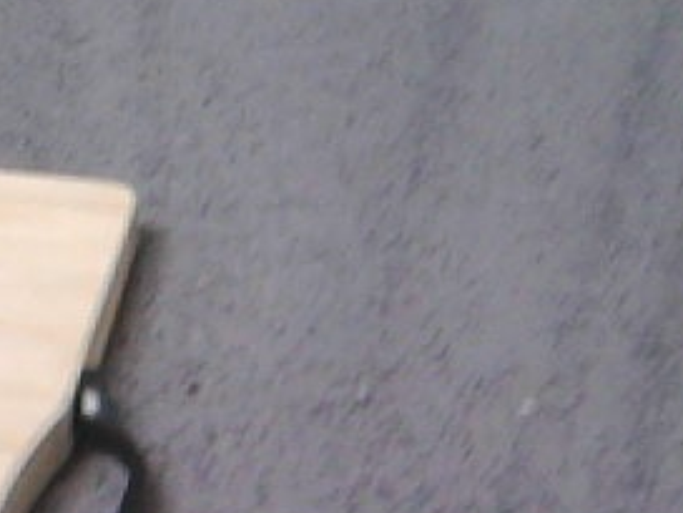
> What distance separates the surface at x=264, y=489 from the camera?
Approximately 28.4 cm.
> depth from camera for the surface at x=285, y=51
Approximately 48.0 cm.
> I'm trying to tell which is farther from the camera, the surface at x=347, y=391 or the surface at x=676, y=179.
The surface at x=676, y=179.
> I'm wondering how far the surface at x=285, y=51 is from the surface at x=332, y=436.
Approximately 21.8 cm.
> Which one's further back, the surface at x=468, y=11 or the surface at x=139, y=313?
The surface at x=468, y=11.
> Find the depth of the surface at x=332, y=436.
Approximately 30.1 cm.
